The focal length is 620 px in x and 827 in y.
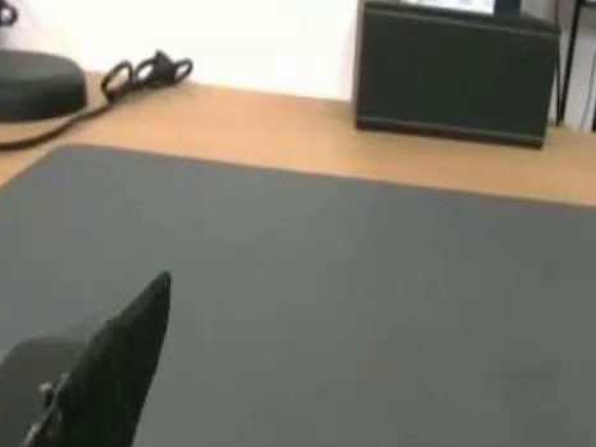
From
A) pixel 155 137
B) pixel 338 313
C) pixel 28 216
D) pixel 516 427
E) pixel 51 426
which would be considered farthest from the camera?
pixel 155 137

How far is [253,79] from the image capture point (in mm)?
784

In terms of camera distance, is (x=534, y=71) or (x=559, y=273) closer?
(x=559, y=273)

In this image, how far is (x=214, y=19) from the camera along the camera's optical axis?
77.3cm

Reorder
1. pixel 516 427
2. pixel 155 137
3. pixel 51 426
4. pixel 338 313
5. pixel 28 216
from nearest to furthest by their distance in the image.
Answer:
pixel 51 426 → pixel 516 427 → pixel 338 313 → pixel 28 216 → pixel 155 137

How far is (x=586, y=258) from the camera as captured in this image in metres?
0.397

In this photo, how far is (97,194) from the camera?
434 mm

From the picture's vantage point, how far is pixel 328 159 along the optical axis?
557 millimetres

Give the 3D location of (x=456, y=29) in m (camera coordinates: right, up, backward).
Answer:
(0.161, 0.145, -0.621)

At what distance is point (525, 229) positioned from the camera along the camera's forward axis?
1.426ft

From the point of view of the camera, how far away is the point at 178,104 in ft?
2.272

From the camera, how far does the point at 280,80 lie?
782 mm

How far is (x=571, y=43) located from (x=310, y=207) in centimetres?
259.9

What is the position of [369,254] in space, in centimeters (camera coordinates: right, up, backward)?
(4.6, -1.5, -38.3)

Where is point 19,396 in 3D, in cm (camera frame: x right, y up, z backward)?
(-4.0, -1.9, -9.2)

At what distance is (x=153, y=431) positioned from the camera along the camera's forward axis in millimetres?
230

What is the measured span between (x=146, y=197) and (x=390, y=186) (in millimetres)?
187

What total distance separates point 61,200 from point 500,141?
43.3 cm

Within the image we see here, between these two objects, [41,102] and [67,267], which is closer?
[67,267]

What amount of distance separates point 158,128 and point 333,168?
0.590 feet

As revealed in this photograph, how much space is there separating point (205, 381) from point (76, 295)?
9.3cm

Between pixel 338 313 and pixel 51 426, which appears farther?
pixel 338 313

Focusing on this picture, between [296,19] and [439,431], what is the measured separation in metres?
0.580
